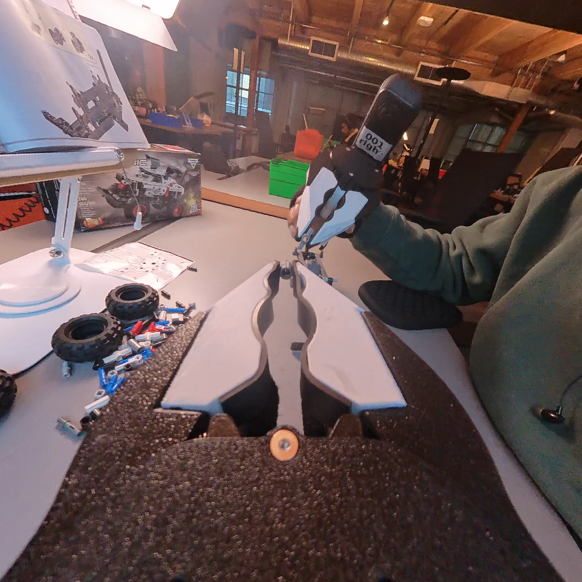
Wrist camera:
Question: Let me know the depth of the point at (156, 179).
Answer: 508 mm

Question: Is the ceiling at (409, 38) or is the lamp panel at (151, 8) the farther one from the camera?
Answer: The ceiling

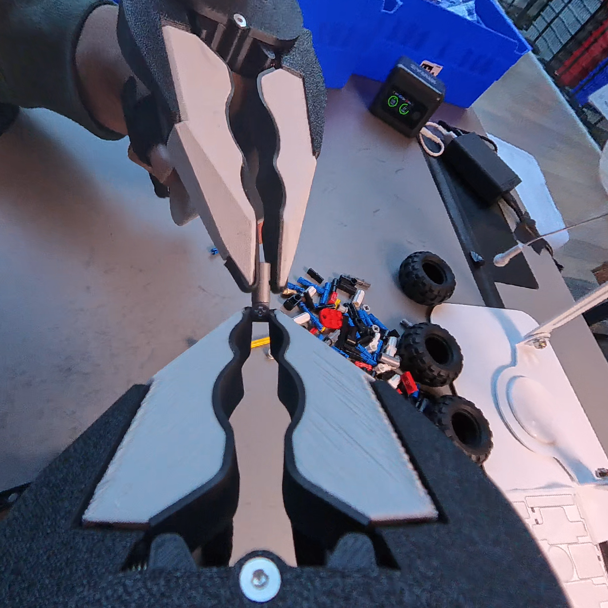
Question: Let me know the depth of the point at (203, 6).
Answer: 154 mm

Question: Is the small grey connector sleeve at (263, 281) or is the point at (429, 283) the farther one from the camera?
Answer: The point at (429, 283)

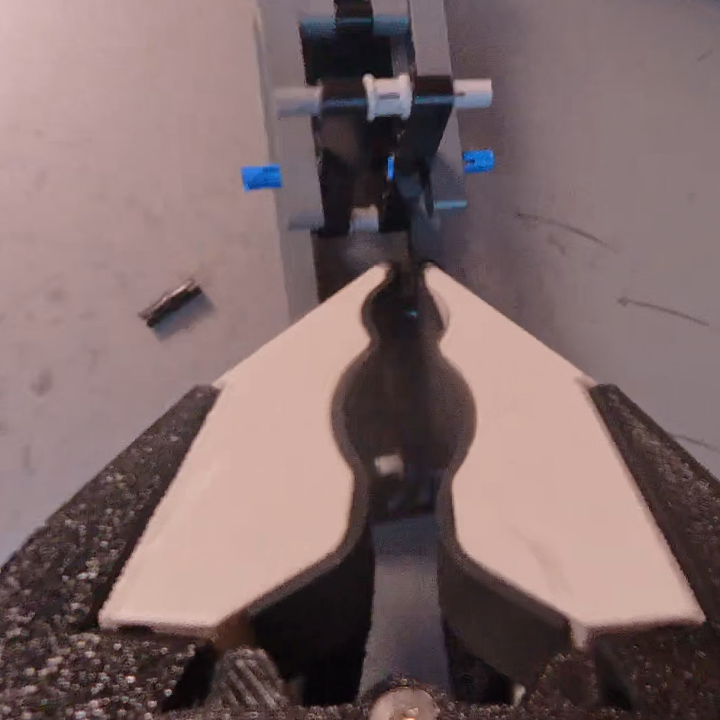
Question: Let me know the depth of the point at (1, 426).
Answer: 158 mm

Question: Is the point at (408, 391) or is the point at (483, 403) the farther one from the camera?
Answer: The point at (408, 391)

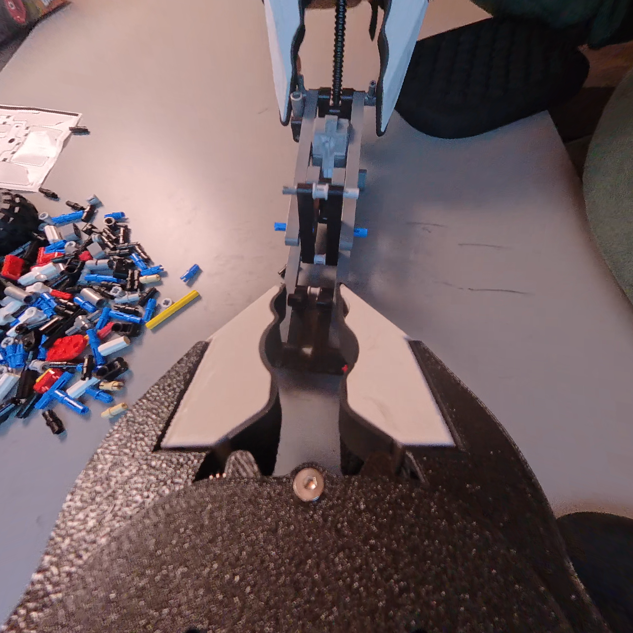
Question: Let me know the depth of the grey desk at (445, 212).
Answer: 208 mm

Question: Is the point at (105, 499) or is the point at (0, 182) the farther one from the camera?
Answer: The point at (0, 182)

